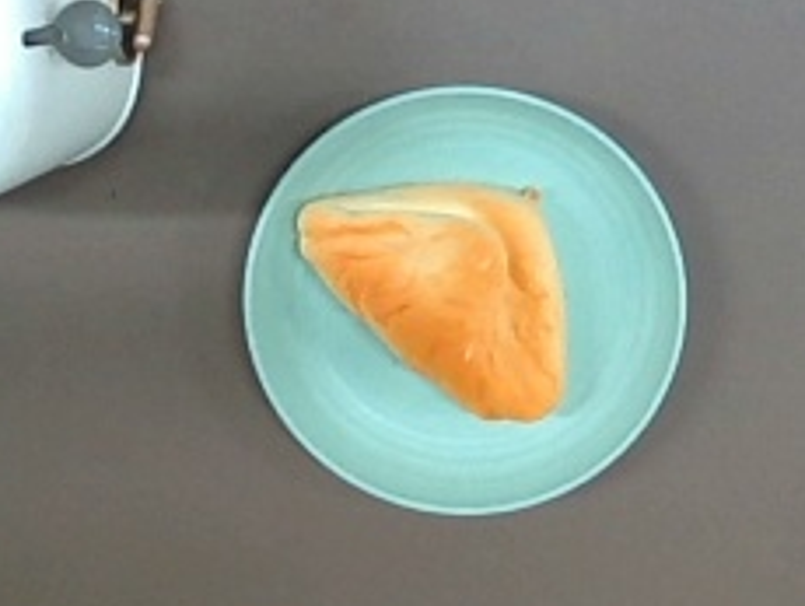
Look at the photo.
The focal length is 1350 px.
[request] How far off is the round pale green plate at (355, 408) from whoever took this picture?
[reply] Around 62.5 centimetres.
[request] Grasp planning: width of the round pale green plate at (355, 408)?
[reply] That'd be about 19.8 centimetres.
